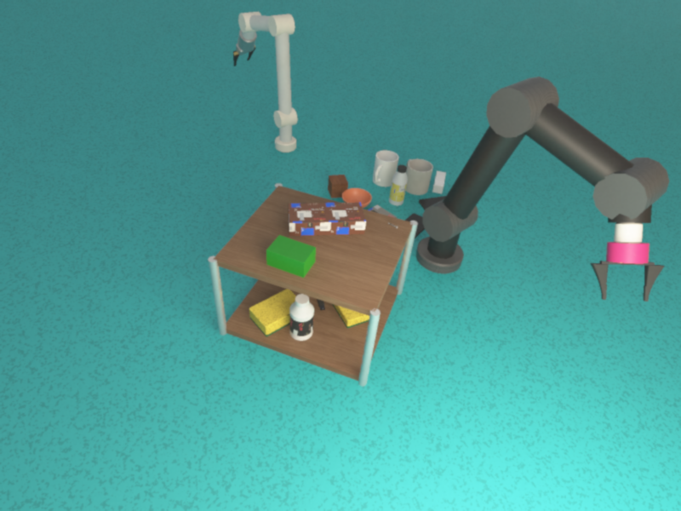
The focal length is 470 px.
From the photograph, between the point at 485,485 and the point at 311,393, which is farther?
the point at 311,393

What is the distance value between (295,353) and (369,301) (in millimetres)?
261

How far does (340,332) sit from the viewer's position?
3.710ft

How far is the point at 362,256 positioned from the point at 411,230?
0.563ft

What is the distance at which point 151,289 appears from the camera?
1.21m

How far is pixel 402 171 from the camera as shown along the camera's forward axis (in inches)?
58.72

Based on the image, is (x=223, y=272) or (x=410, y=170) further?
(x=410, y=170)

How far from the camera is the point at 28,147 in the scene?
166.5 centimetres

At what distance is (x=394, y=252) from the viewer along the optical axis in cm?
102.9

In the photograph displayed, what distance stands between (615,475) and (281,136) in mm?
1412

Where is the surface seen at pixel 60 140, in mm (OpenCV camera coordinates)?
(-1010, -414, 1715)

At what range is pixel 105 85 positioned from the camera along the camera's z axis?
2087 mm

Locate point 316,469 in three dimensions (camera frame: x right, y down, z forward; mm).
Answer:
(-46, 406, 899)

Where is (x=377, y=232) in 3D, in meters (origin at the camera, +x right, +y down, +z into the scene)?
(0.084, -0.053, 1.078)

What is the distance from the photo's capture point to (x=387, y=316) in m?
1.18

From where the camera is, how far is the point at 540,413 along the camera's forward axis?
1.02 metres

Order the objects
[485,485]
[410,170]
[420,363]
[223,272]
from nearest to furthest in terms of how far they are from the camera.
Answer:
[485,485] < [420,363] < [223,272] < [410,170]

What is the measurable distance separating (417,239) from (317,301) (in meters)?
0.42

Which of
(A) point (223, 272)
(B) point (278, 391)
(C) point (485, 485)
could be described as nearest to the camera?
(C) point (485, 485)

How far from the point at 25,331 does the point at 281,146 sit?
1.01m

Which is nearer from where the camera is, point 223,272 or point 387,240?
point 387,240

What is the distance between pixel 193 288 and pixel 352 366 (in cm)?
46.7

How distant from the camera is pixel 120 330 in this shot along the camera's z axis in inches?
43.56
